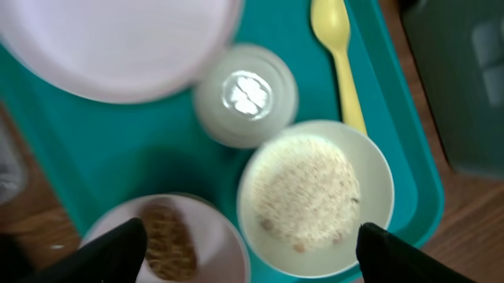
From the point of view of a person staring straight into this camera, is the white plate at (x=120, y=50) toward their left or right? right
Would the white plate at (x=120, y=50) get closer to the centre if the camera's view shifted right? no
